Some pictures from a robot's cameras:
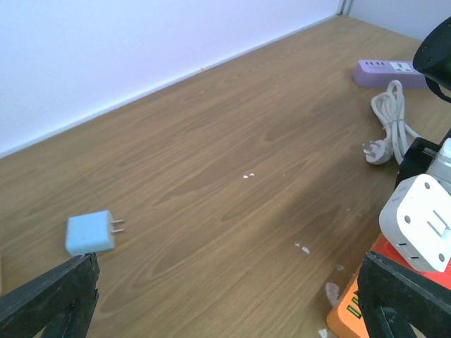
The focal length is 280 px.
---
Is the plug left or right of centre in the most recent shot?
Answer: right
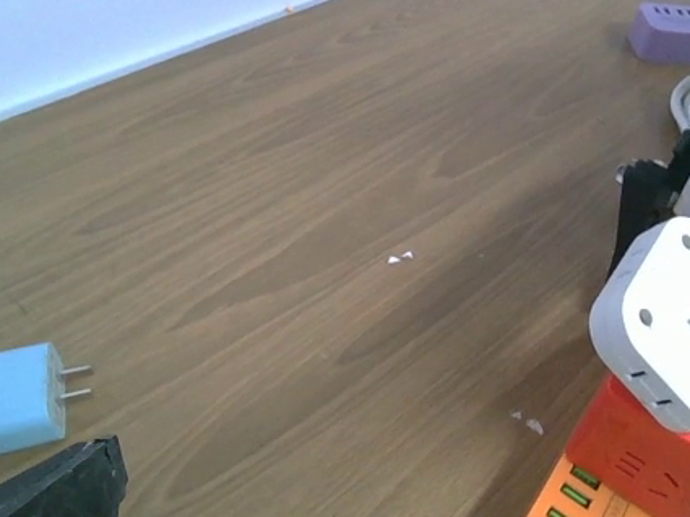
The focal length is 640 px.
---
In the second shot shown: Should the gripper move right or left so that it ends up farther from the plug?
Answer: left
